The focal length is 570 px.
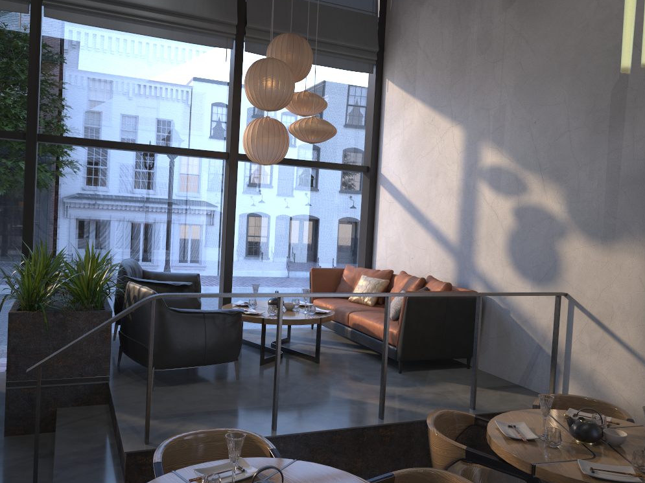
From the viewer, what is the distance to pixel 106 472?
3.26 metres

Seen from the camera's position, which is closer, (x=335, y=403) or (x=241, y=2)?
(x=335, y=403)

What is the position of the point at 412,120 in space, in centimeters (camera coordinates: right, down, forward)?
(103, -139, 659)

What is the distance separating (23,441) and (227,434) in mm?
2540

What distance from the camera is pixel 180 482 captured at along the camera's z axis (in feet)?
7.73

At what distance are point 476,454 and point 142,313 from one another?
2.59 m

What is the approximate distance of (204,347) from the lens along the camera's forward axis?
14.3ft

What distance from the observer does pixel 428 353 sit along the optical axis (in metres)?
5.14

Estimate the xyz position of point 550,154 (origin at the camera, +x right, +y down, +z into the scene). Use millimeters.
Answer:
(1856, -711, 4690)

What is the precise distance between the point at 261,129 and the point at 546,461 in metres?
3.89

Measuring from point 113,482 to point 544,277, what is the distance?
11.5ft

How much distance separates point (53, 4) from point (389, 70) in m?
3.79

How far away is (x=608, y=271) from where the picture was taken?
13.6 ft

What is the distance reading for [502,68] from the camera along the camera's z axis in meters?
5.25

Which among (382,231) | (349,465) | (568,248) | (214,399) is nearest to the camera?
(349,465)

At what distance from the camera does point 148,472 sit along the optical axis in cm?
320

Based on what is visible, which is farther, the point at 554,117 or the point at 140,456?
the point at 554,117

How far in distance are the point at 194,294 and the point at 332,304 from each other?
10.6 ft

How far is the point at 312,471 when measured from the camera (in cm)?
252

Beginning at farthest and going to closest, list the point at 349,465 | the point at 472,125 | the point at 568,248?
the point at 472,125, the point at 568,248, the point at 349,465

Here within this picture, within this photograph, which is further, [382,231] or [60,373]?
[382,231]

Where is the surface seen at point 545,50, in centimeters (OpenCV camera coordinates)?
(185, -159, 477)

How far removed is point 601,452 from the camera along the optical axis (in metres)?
2.92
